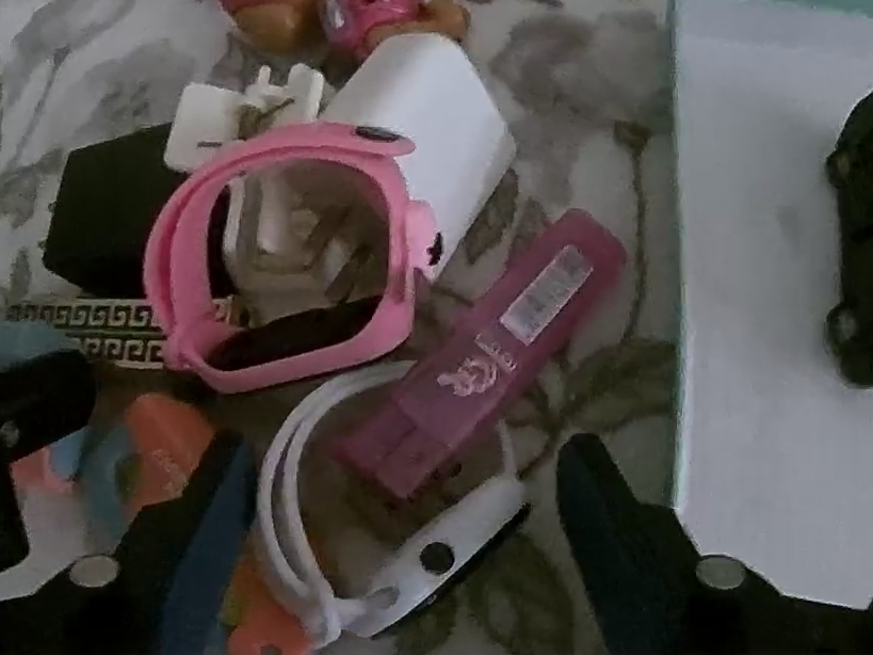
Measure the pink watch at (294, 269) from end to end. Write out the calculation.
Actual size ≈ 4.8 cm
Edges: (259, 136), (323, 374)
Apparent size = √((323 − 259)² + (374 − 136)²) = 246 px
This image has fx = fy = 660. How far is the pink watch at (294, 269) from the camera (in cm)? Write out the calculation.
Depth = focal length × actual size ÷ apparent size = 660 × 4.8 ÷ 246 = 12.9 cm
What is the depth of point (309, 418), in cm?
12.3
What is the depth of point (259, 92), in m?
0.142
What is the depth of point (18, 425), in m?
0.111
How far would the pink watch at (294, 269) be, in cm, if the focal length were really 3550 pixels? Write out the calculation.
Depth = focal length × actual size ÷ apparent size = 3550 × 4.8 ÷ 246 = 69.3 cm
